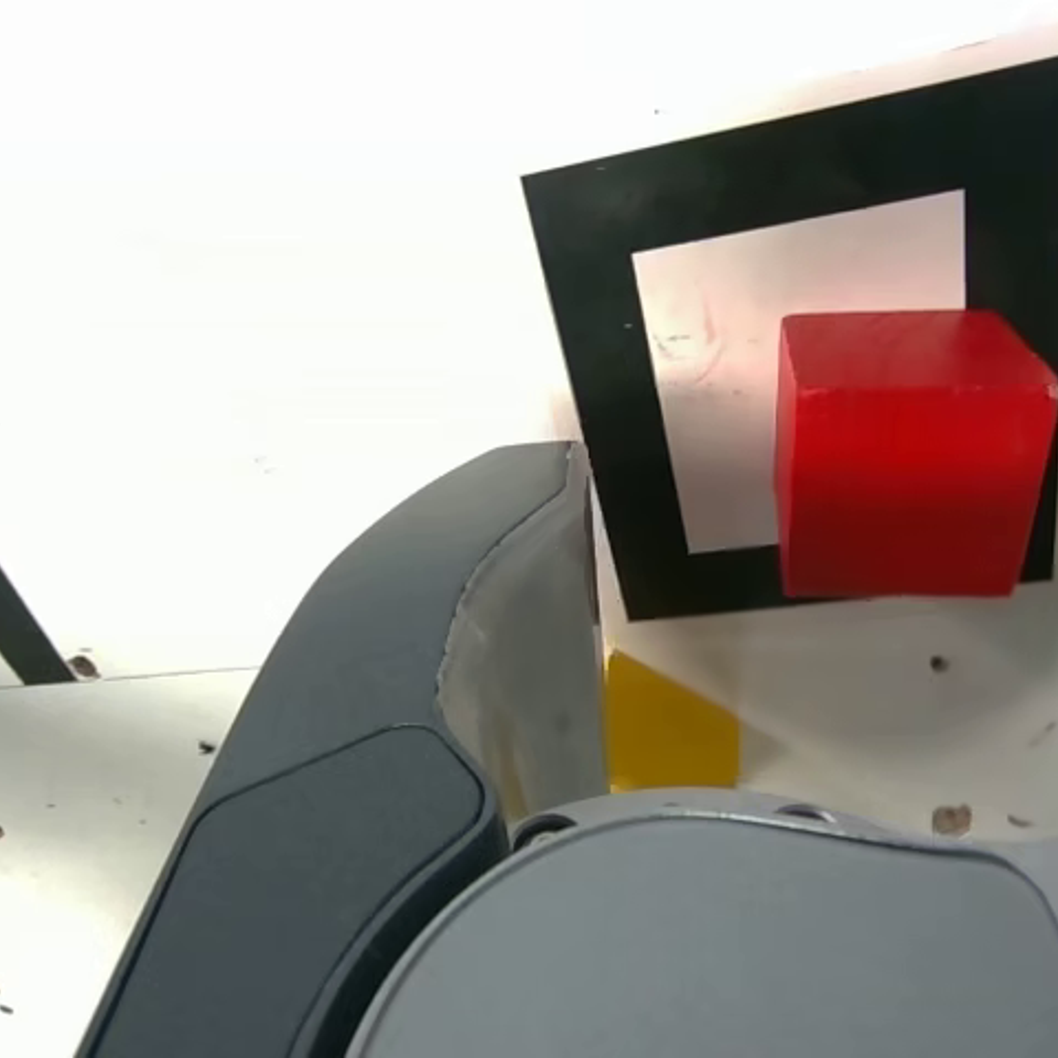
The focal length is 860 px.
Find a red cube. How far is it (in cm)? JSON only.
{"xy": [915, 417], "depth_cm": 13.7}
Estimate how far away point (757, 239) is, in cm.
16.3
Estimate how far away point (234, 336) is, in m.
0.19
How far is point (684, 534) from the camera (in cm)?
19.9
